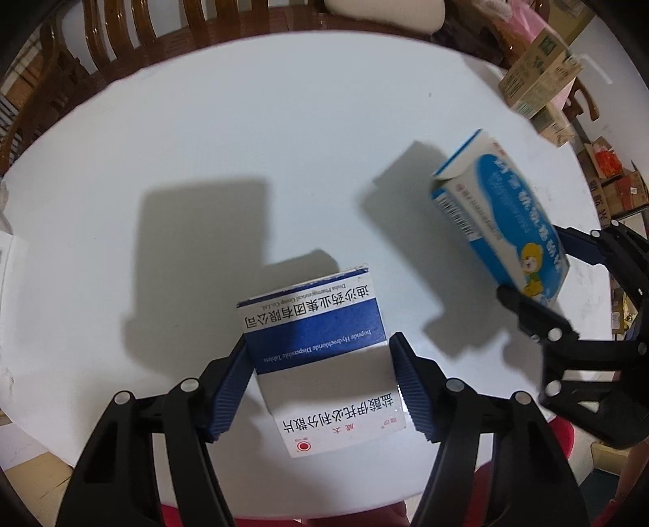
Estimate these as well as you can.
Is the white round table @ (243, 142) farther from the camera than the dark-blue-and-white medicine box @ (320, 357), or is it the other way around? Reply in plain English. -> Looks like the white round table.
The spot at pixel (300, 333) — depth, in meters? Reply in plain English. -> Maybe 0.101 m.
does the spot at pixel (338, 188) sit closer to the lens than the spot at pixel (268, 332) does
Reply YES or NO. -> NO
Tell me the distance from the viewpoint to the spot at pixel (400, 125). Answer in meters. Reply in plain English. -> It's about 0.177 m away.
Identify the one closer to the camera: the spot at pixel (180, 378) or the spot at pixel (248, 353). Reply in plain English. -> The spot at pixel (248, 353).
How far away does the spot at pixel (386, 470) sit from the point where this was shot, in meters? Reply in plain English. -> The spot at pixel (386, 470) sits about 0.138 m away.
